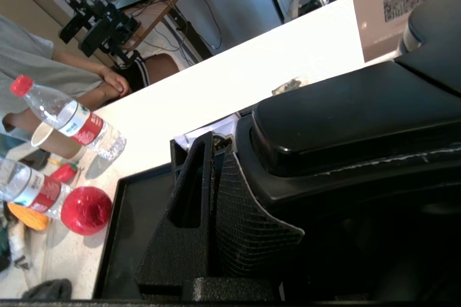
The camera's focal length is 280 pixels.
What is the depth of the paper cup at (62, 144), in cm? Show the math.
Actual size ≈ 11.4 cm
Edges: (34, 132), (83, 154)
Size in pixels = √((83 - 34)² + (154 - 132)²) = 54 px
Depth = focal length × actual size / size in pixels = 280 × 11.4 / 54 = 59.1 cm
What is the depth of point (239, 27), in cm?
171.3
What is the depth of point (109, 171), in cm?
55.9
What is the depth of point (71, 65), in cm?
118.5
